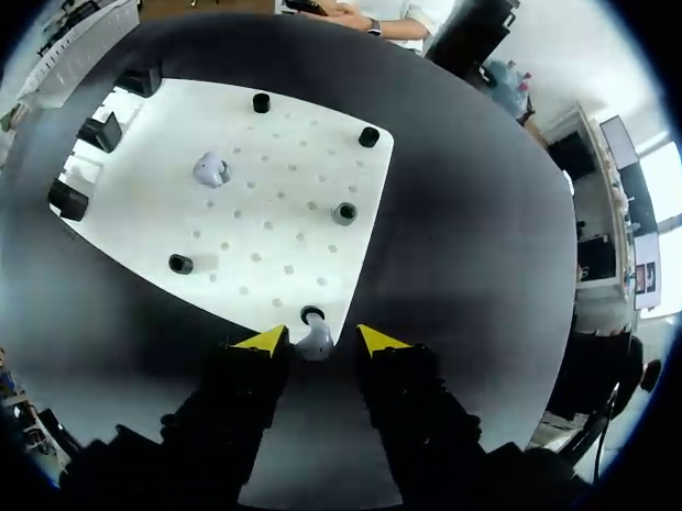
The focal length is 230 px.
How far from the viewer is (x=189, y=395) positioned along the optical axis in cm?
10.9

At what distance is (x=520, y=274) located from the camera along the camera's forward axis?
183 mm

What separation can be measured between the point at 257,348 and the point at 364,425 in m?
0.107

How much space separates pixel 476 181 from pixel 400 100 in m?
0.102

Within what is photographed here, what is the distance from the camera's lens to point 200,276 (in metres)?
0.116

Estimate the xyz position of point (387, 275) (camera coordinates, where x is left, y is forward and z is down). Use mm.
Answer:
(-30, 148, 13)

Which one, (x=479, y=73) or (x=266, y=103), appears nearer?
(x=266, y=103)

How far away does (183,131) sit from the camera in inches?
4.77

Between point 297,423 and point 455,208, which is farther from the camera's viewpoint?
point 455,208

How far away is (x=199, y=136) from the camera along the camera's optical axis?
0.407ft

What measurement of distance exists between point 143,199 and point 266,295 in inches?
4.25

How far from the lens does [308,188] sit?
0.450ft

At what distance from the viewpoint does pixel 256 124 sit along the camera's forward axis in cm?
13.4

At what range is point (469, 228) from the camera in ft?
0.559

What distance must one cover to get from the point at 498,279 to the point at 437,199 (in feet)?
0.307

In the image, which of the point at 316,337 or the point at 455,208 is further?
the point at 455,208

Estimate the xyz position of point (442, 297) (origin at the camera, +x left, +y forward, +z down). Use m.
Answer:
(-0.074, 0.156, 0.031)
